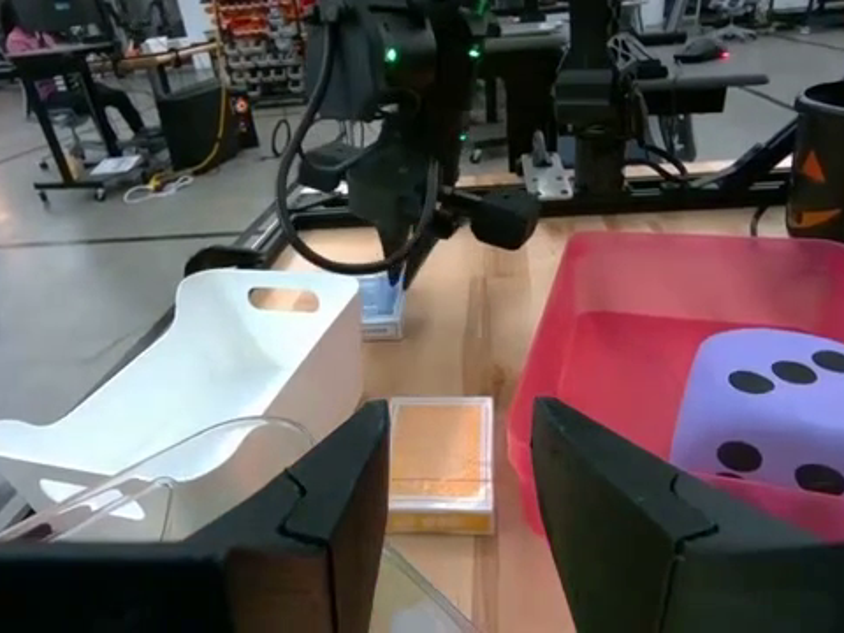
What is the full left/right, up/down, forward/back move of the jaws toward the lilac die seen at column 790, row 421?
Right by 142 mm; down by 60 mm; forward by 104 mm.
